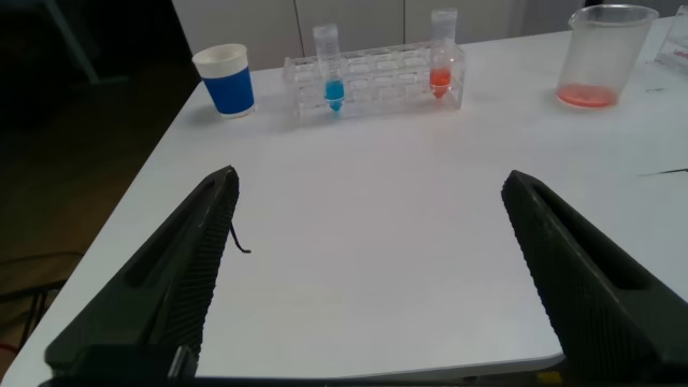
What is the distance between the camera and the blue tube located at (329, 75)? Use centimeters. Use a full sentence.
The blue tube located at (329, 75) lies at roughly 46.6 centimetres from the camera.

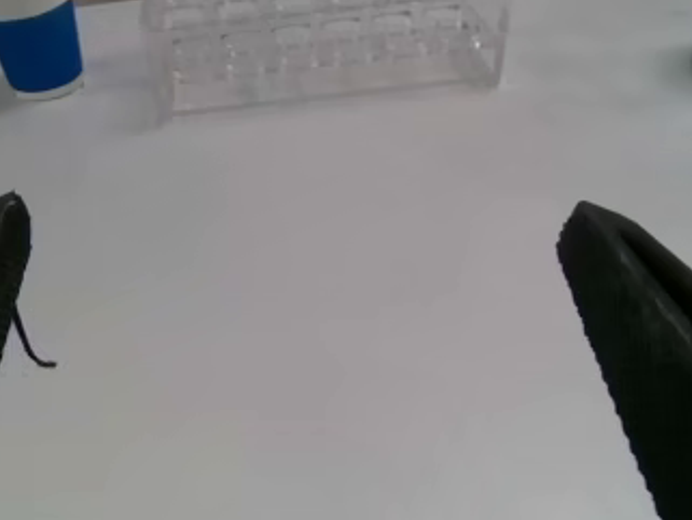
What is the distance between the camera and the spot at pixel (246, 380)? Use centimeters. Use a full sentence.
The spot at pixel (246, 380) lies at roughly 30.8 centimetres from the camera.

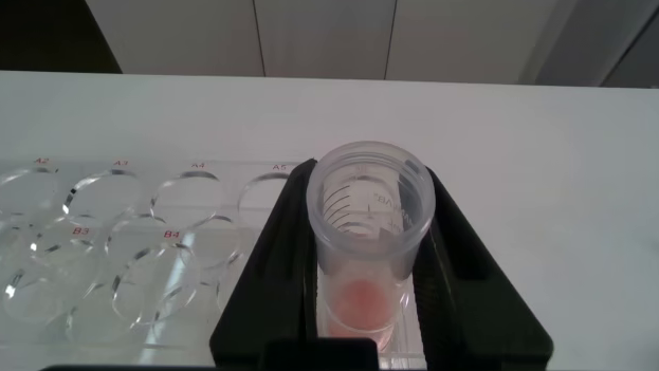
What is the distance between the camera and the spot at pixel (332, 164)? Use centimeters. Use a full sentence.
The spot at pixel (332, 164) lies at roughly 9.7 centimetres from the camera.

